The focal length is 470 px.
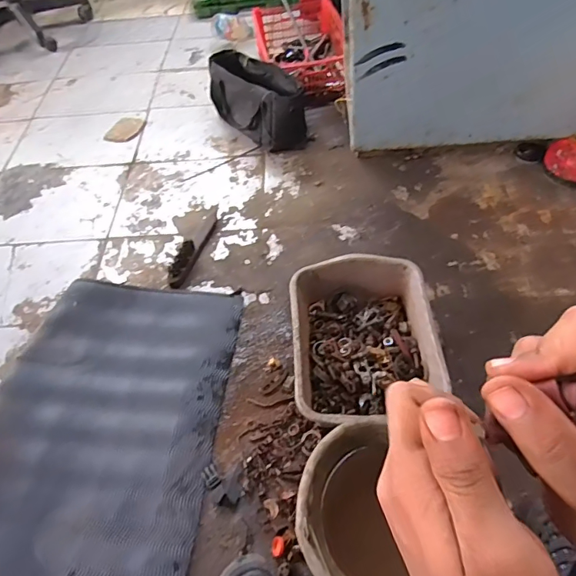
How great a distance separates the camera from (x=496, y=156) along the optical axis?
1.241 metres

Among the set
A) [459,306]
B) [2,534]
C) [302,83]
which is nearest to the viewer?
[2,534]

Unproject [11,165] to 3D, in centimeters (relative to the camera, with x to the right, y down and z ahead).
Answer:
(-84.0, -37.5, 144.6)

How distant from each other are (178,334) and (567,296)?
855 mm

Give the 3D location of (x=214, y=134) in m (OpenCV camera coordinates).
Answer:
(-0.224, -0.474, 1.433)

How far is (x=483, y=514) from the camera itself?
18.5 centimetres

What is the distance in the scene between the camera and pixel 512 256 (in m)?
1.055

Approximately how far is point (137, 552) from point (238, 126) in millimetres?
1118

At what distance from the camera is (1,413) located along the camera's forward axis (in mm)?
944

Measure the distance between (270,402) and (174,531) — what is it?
10.47 inches

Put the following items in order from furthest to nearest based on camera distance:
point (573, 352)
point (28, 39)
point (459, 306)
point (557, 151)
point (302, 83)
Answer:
1. point (28, 39)
2. point (302, 83)
3. point (557, 151)
4. point (459, 306)
5. point (573, 352)

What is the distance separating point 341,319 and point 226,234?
1.334 ft

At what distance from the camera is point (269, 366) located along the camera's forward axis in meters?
0.967

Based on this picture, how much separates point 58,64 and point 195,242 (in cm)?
109.3

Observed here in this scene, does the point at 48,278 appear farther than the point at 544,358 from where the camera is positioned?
Yes

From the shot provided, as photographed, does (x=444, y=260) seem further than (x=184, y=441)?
Yes

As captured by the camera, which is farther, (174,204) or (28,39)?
(28,39)

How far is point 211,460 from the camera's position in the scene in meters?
0.868

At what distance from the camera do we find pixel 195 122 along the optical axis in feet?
4.850

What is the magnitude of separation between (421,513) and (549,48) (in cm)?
99.9

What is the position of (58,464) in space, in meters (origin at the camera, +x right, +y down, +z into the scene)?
(-0.417, 0.320, 0.888)

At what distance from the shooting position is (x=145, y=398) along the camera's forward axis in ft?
3.191

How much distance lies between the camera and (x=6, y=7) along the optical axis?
177.9cm
